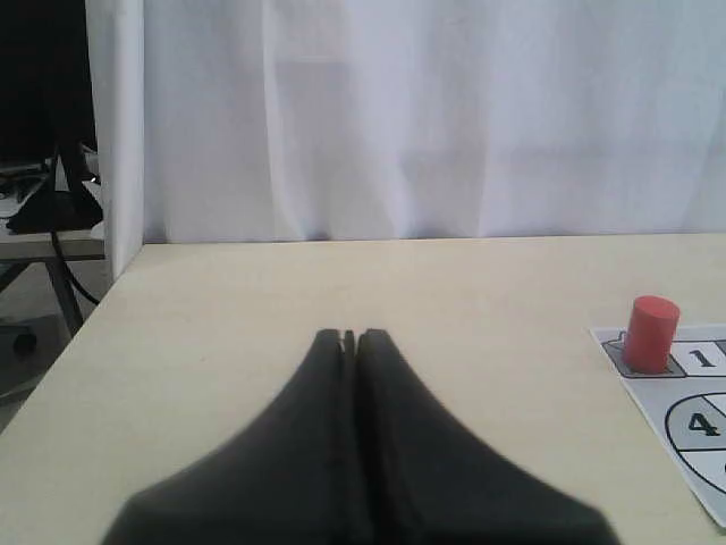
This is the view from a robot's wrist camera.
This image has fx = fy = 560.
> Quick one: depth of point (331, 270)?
63.0 cm
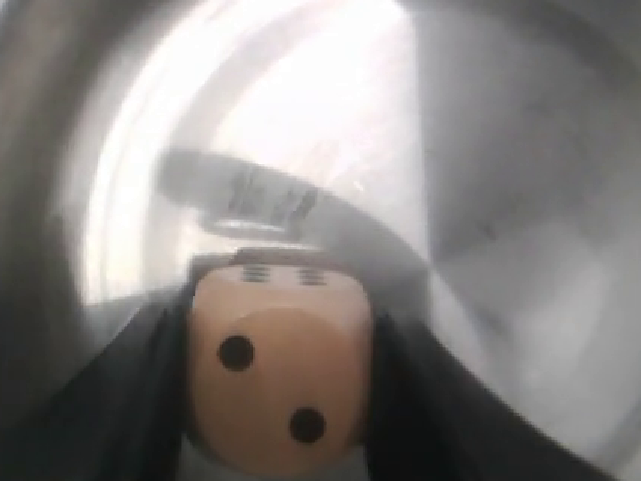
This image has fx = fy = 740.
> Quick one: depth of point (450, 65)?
15.1 cm
